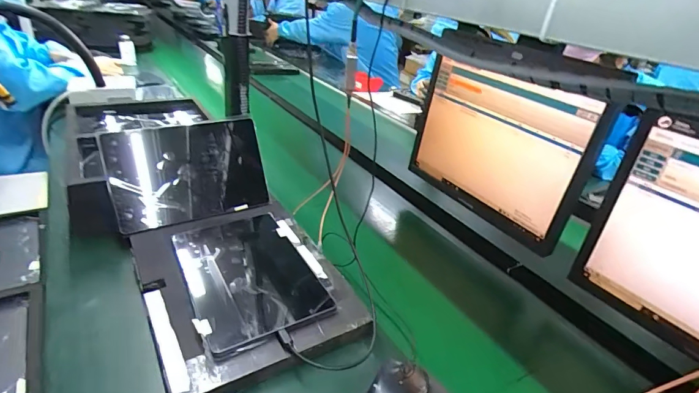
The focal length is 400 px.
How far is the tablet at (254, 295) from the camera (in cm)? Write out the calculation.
Opposite edges: (192, 322), (322, 268)
Real span ≈ 20.7 cm
Span in pixels = √((322 - 192)² + (322 - 268)²) = 141 px
Distance from the camera = focal length × real span / span in pixels = 400 × 20.7 / 141 = 58.7 cm
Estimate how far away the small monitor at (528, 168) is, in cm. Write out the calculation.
Opposite edges: (425, 102), (588, 180)
Real span ≈ 35.0 cm
Span in pixels = √((588 - 425)² + (180 - 102)²) = 181 px
Distance from the camera = focal length × real span / span in pixels = 400 × 35.0 / 181 = 77.3 cm
